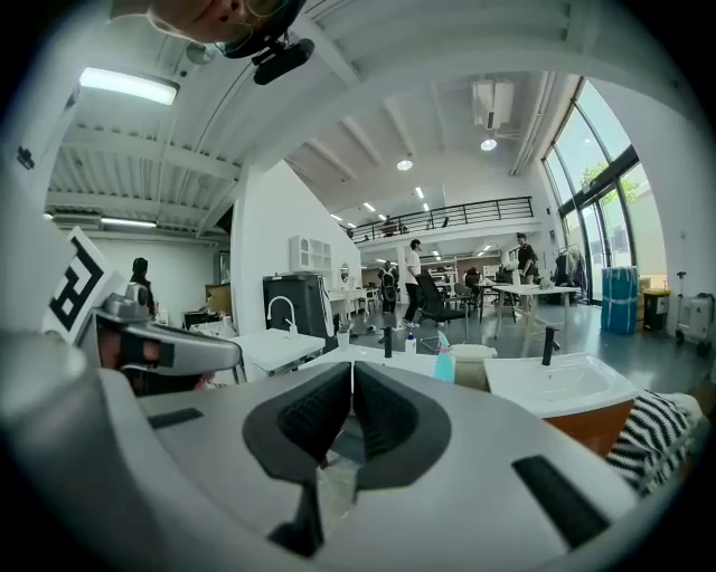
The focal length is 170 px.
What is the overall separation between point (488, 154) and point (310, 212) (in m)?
6.448

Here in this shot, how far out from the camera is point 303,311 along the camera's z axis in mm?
1650

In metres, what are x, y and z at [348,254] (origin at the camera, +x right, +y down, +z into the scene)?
(-0.246, -0.794, 4.740)

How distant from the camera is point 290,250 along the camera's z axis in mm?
3026

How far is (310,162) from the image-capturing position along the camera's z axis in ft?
17.787

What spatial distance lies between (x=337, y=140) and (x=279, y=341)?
633.8 cm

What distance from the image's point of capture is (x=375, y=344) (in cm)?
233.8

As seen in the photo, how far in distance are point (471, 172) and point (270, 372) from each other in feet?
24.436

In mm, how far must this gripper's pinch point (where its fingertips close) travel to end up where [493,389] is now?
719

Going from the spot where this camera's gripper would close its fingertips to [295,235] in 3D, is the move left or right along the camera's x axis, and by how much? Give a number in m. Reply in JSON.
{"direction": "left", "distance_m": 1.184}

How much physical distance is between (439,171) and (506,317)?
5.440 metres

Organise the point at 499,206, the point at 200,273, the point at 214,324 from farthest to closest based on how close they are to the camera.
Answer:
the point at 499,206
the point at 200,273
the point at 214,324

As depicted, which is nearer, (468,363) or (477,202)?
(468,363)

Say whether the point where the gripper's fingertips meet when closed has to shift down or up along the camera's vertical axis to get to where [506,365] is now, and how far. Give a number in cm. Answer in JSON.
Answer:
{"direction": "down", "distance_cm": 33.7}

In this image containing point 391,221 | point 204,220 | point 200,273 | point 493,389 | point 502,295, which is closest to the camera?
point 493,389

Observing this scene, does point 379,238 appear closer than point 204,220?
No

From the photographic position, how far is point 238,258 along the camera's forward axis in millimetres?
1552

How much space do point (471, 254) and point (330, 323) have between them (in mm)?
6508

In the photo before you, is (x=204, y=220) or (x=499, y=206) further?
(x=499, y=206)

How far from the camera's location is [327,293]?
2.051m

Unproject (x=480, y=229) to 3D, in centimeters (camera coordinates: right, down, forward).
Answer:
(405.0, -172.8, 470.5)

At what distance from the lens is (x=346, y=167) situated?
19.447 ft

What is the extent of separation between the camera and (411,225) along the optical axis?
6525mm

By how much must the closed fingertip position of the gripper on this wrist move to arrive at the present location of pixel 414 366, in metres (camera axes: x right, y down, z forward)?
(0.284, 0.359, 0.638)

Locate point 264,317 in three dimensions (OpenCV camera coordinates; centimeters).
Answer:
(-101.7, 39.4, 170.3)

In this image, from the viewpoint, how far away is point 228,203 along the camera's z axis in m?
2.177

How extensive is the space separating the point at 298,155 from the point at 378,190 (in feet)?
11.083
